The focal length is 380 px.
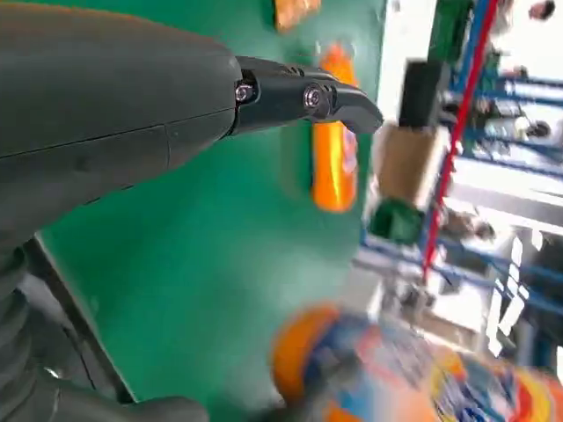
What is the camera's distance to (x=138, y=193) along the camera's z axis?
13.60 inches

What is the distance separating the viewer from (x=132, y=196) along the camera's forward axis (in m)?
0.339

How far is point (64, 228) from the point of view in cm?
29.0

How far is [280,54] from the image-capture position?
0.491 meters
